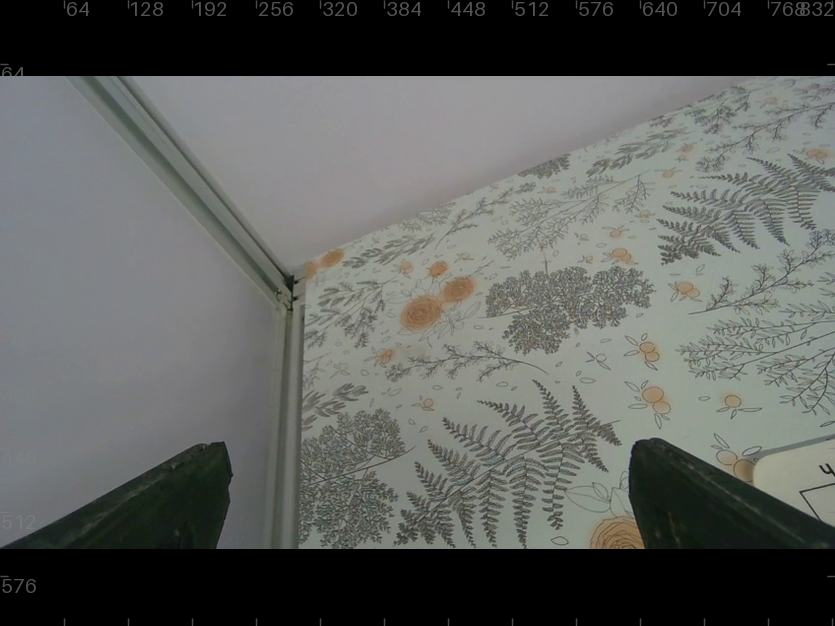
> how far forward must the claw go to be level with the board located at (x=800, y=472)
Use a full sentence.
Depth-wise, along the approach, the board located at (x=800, y=472) lies in front of the fingers by 3.8 in.
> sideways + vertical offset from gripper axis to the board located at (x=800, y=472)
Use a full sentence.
Getting the TCP in line with the board located at (x=800, y=472) takes 7.8 in right and 3.9 in down.
